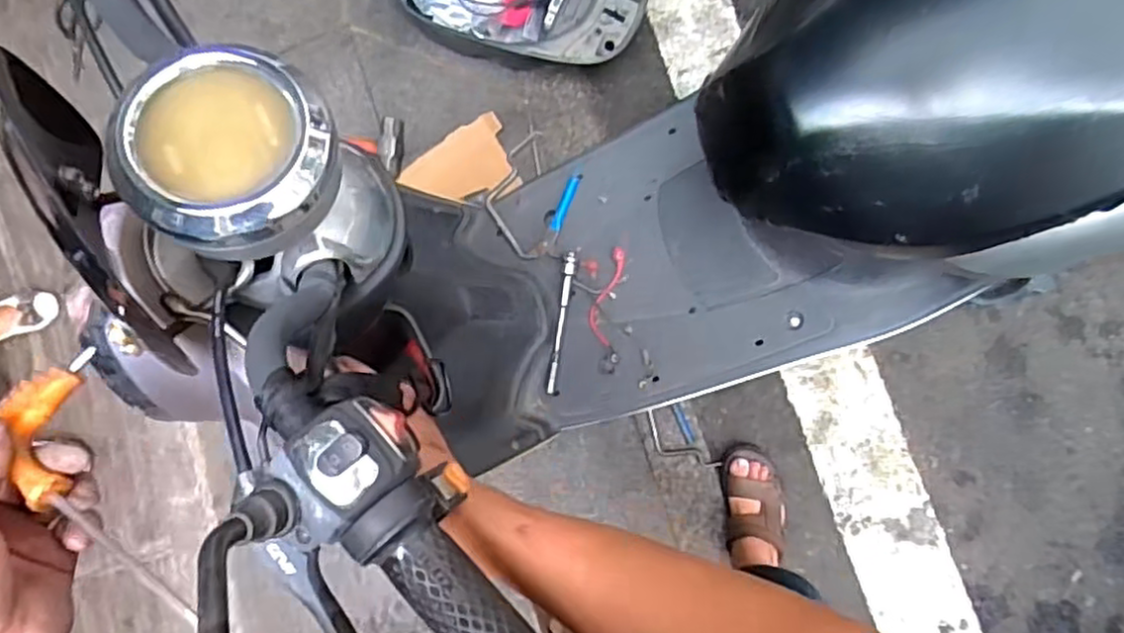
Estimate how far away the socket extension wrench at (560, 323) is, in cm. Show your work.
Opposite edges: (572, 250), (550, 395)
Physical span across the view ~ 21.0 cm
Span in the image = sqrt((572 - 550)**2 + (395 - 250)**2) = 147 px
Focal length ~ 710 px
Distance = focal length * physical span / span in the image = 710 * 21.0 / 147 = 101.4 cm
